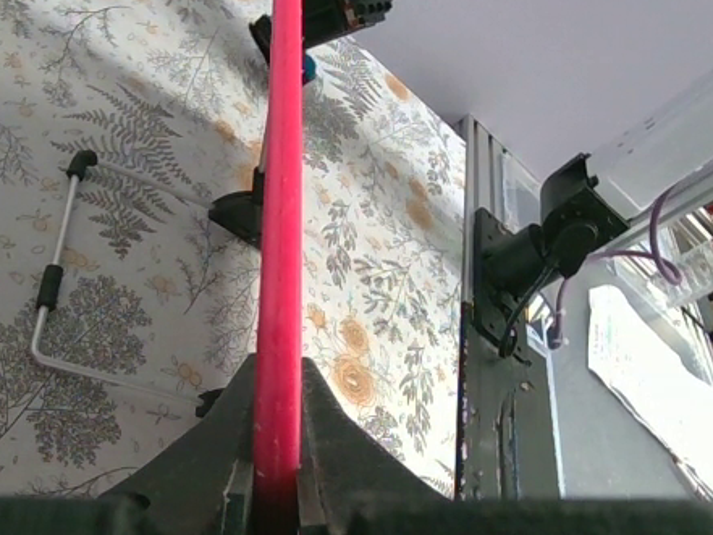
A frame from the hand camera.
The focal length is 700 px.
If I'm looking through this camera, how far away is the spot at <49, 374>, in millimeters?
342
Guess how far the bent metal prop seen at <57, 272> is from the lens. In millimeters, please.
370
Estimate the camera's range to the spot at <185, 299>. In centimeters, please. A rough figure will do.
43
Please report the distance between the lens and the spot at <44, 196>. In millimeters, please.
398
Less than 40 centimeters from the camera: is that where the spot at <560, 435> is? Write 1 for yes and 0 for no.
0
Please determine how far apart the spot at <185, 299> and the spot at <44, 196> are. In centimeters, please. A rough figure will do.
11
